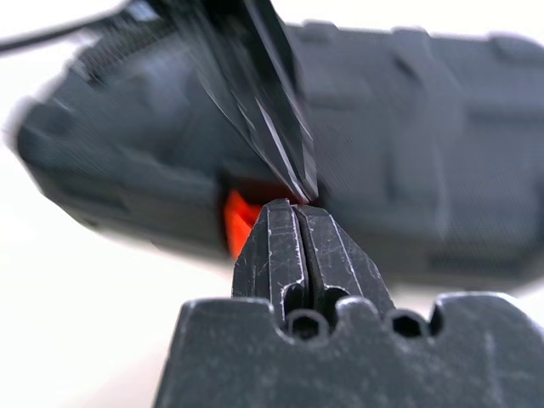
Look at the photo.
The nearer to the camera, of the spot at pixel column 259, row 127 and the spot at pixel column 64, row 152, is the spot at pixel column 259, row 127.
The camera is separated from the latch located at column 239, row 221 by 11.7 centimeters.
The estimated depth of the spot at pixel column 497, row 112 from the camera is 15.4 centimeters.
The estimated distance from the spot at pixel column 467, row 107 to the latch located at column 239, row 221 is 11.9 centimeters.
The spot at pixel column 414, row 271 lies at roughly 12.3 centimeters from the camera.
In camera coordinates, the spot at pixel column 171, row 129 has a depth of 14.0 centimeters.
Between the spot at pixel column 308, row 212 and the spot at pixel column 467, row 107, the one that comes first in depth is the spot at pixel column 308, row 212.
